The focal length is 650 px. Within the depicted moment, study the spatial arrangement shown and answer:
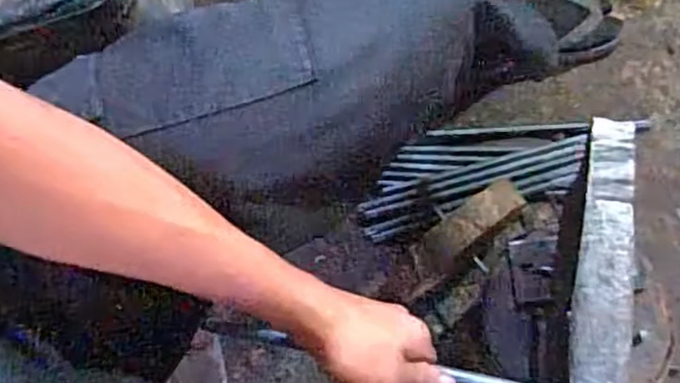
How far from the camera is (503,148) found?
34.04 inches

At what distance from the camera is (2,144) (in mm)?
314

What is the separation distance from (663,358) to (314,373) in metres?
0.420

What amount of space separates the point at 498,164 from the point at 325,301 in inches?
19.89

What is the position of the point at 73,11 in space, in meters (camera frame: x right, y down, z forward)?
(-0.219, -0.149, 0.555)

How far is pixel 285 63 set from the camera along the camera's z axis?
0.414m

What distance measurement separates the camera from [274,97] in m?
0.413

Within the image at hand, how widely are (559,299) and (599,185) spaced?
181 millimetres

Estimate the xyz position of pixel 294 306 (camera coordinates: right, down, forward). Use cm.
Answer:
(-2.8, 7.2, 40.9)

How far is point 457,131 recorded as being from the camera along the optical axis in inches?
34.67

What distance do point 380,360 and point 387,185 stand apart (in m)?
0.458

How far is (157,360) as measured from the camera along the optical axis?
462 mm

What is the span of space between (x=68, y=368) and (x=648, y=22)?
2.829 ft

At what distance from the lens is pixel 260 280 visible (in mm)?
398

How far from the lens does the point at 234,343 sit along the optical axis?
0.854 metres

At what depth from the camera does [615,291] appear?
0.492m

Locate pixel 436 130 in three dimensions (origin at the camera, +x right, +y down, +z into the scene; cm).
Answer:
(13.3, -8.2, 88.1)
